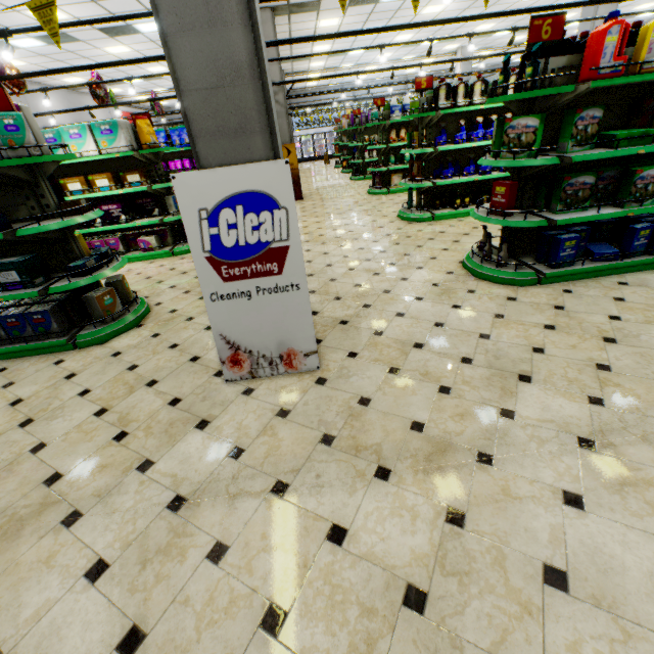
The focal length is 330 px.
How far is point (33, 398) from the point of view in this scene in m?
3.04

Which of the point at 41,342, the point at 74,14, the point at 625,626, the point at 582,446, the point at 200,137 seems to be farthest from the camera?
the point at 74,14

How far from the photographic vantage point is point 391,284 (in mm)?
4312

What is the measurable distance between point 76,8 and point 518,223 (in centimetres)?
1104

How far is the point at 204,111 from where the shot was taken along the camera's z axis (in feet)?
8.18

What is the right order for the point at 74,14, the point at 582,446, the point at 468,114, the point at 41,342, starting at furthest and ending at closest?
the point at 74,14 → the point at 468,114 → the point at 41,342 → the point at 582,446

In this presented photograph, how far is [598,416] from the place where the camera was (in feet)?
7.06

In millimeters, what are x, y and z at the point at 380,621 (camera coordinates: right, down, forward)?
(227, 1247, 1383)

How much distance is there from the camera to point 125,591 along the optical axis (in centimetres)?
159

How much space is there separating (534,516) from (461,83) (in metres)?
7.04

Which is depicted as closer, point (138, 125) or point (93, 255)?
point (93, 255)

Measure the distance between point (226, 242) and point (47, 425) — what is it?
6.95ft

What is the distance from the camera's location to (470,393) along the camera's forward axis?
96.7 inches

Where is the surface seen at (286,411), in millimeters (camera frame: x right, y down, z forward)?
(-311, 650, 2520)

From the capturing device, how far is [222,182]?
2363 millimetres

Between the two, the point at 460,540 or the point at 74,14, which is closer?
the point at 460,540

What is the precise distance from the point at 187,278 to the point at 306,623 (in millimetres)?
5073

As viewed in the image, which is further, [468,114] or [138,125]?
[468,114]

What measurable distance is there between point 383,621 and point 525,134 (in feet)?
13.6

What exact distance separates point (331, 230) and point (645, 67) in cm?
498

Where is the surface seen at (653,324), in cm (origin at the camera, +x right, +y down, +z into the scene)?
(293, -2, 293)

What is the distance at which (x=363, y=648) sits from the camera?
1.32 meters

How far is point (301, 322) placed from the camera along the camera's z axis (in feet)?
9.07
